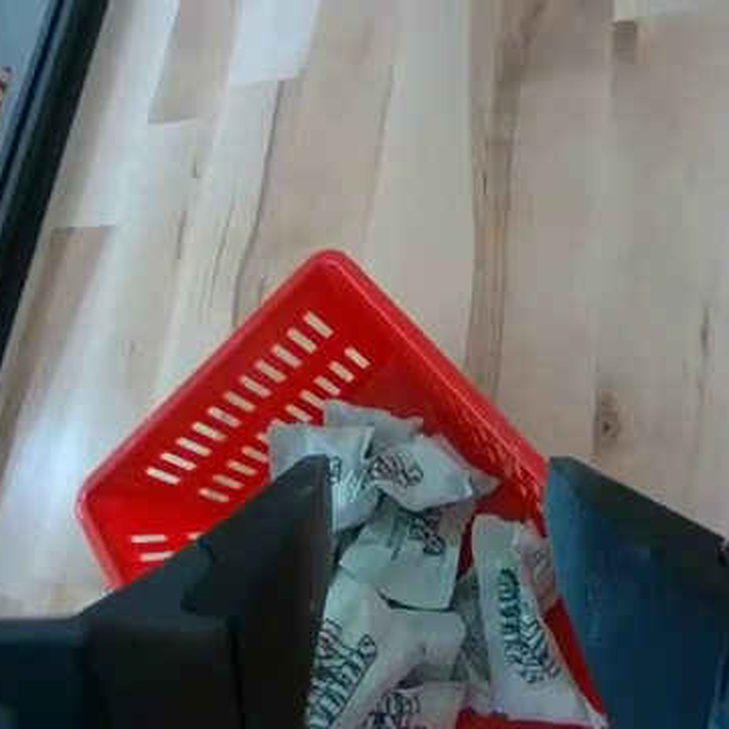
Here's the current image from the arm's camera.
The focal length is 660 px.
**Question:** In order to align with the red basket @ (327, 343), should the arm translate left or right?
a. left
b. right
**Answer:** a. left

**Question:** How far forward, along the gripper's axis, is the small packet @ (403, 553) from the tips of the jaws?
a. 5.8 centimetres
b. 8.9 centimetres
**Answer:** a. 5.8 centimetres

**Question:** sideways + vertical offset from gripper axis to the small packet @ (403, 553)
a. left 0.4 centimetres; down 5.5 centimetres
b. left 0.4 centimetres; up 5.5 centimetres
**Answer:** a. left 0.4 centimetres; down 5.5 centimetres

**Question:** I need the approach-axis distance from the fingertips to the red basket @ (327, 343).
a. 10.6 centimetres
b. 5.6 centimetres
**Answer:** a. 10.6 centimetres

